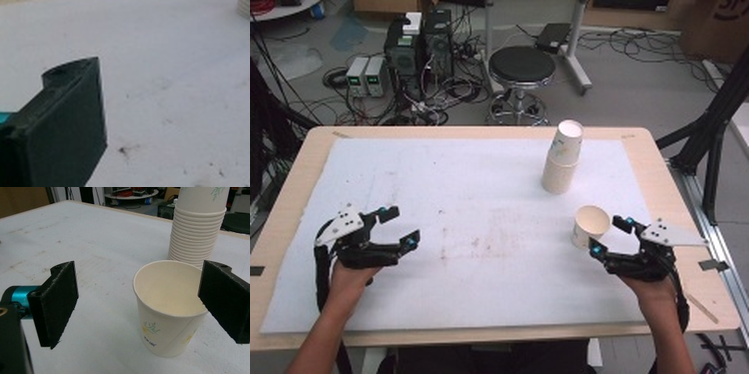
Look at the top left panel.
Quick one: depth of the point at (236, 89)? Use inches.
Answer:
11.4 in
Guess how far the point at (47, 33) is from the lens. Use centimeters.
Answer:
36.2 cm
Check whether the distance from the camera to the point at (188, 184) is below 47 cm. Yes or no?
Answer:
yes
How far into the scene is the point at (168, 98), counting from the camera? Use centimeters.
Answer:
27.7 cm
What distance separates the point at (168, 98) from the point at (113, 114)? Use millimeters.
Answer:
43 mm
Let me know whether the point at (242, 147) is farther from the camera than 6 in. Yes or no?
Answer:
yes
